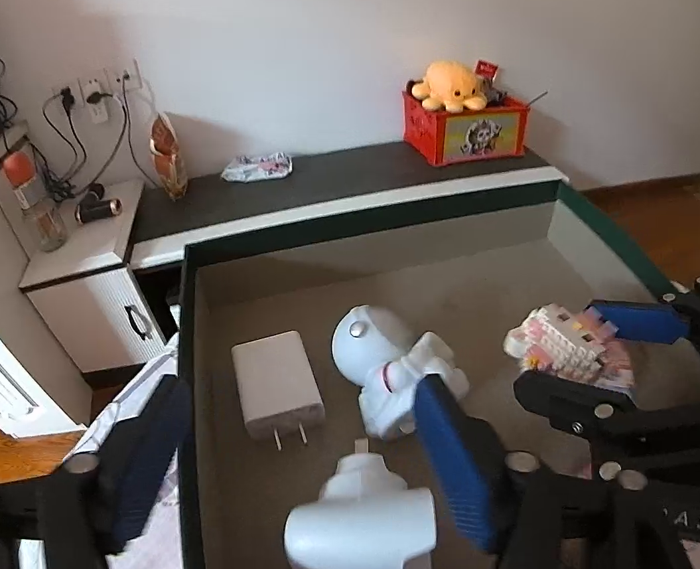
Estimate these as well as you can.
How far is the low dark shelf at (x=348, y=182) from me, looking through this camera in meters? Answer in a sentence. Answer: The low dark shelf at (x=348, y=182) sits about 1.021 meters away.
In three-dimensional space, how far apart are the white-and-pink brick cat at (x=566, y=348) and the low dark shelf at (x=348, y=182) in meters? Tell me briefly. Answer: approx 0.923 meters
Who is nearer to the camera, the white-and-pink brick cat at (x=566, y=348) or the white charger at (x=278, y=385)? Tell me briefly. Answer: the white-and-pink brick cat
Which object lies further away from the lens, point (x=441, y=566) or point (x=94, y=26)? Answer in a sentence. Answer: The farther one is point (x=94, y=26).
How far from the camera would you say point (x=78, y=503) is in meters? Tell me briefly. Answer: 0.056 meters.
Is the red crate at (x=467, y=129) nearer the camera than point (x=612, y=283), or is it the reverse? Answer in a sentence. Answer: Point (x=612, y=283) is the nearer one.
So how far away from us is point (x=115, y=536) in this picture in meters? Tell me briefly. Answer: Estimated at 0.057 meters.
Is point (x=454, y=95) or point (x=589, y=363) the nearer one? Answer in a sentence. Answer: That's point (x=589, y=363).
